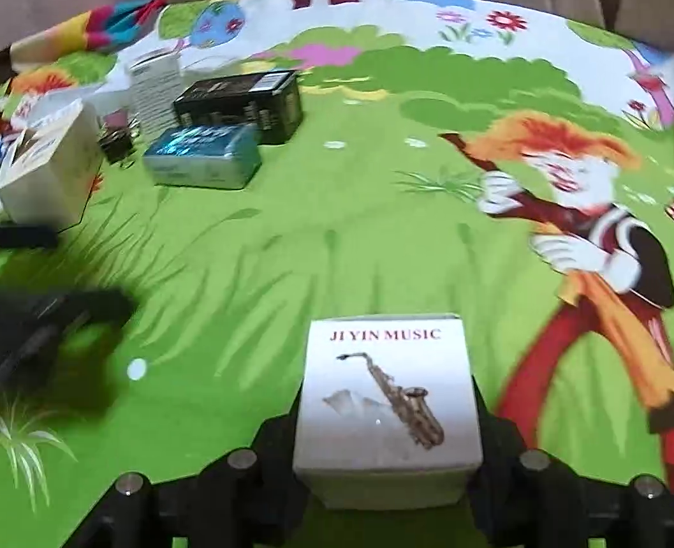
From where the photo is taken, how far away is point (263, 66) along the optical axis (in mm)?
376

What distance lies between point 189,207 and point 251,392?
12.3 centimetres

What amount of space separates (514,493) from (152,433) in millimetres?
121

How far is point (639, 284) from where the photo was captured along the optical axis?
0.464 ft

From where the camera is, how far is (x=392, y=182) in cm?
20.5

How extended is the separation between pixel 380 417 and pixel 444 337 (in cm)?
2.6

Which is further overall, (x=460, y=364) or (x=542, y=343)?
(x=542, y=343)

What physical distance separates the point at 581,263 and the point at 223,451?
16.7 cm

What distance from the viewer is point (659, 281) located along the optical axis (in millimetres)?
140

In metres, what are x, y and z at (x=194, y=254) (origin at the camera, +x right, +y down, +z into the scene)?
(-0.070, -0.010, 0.183)

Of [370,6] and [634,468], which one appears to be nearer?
[634,468]

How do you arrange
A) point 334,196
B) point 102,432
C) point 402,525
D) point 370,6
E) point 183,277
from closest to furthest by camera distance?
point 402,525
point 102,432
point 183,277
point 334,196
point 370,6

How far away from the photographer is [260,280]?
167 mm

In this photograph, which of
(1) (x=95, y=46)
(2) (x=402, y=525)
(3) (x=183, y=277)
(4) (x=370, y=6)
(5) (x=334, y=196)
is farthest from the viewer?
(1) (x=95, y=46)

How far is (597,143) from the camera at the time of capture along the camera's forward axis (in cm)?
21.9

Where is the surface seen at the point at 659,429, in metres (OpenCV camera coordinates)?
(0.113, 0.056, 0.097)

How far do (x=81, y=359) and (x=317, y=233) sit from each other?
0.128 m

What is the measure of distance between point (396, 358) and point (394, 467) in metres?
0.027

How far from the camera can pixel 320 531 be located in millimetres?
99

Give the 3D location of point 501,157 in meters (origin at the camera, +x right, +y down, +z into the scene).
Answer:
(0.097, -0.071, 0.214)

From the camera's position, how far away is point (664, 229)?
0.535 ft

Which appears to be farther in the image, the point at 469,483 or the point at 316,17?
the point at 316,17

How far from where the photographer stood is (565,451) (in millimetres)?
102
